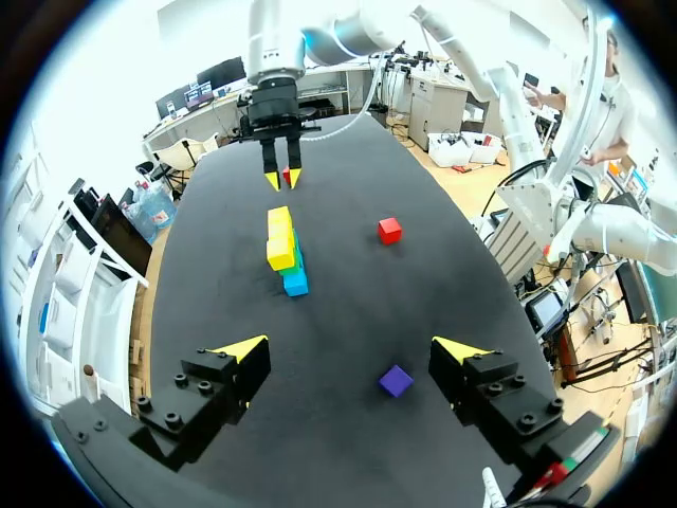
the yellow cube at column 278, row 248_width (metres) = 0.035
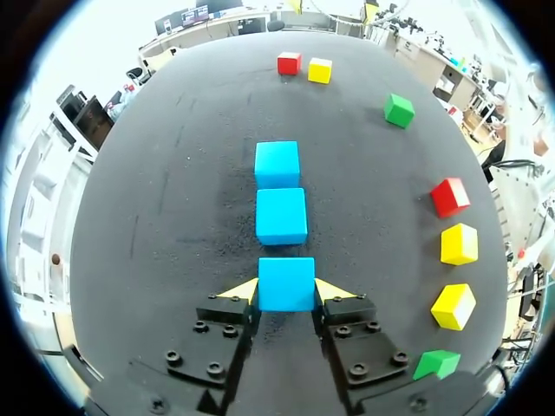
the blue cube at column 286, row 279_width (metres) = 0.030
